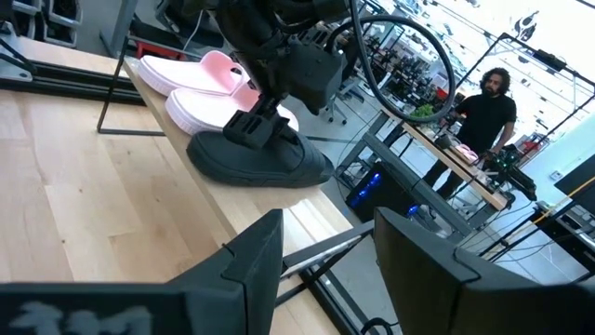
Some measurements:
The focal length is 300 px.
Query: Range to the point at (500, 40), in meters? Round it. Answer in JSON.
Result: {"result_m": 2.76}
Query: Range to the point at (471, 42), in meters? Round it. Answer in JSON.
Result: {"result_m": 3.65}
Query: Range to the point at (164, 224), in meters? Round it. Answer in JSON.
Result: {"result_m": 0.44}
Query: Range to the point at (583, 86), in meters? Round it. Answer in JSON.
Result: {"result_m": 2.46}
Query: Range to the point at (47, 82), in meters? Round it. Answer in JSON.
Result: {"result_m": 0.50}
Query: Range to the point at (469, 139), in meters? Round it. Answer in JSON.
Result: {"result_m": 2.76}
